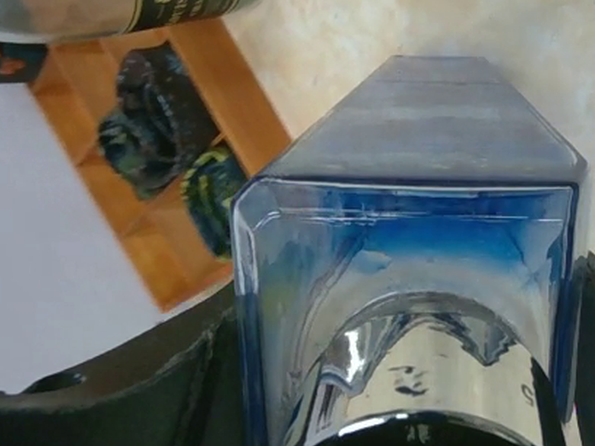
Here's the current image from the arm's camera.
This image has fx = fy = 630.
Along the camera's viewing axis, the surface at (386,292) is 84 millimeters out.
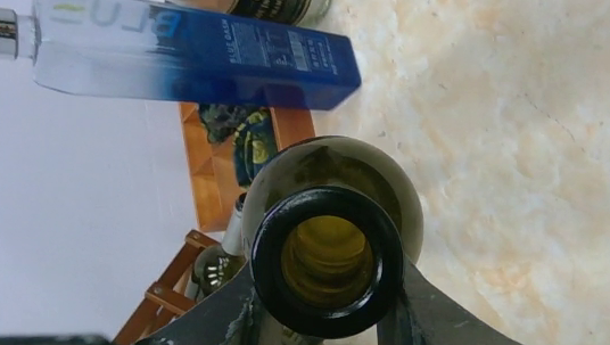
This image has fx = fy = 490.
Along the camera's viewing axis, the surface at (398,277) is 107 millimeters out.
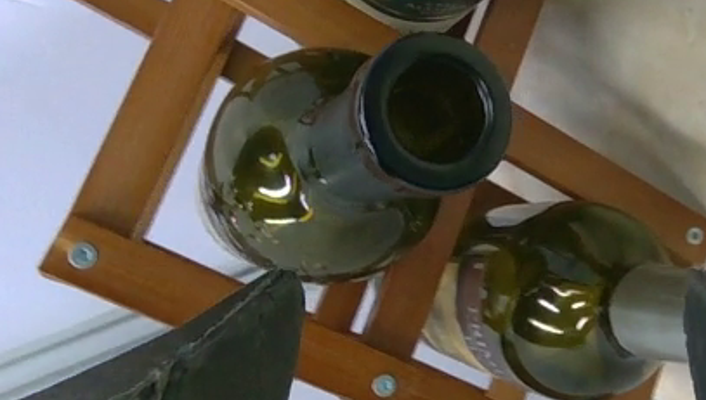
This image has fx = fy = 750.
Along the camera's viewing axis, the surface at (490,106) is 136 millimeters out.
